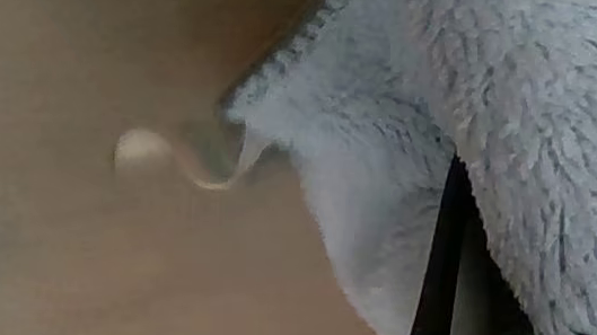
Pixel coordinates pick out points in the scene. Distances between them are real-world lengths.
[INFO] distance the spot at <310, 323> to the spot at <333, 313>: 0.7 centimetres
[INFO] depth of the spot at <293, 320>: 21.0 centimetres
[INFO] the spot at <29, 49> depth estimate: 17.2 centimetres
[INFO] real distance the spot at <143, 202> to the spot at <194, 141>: 1.9 centimetres
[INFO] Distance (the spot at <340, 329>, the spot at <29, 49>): 10.7 centimetres
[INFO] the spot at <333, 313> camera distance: 21.1 centimetres
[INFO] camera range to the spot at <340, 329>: 21.4 centimetres
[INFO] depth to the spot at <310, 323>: 21.1 centimetres
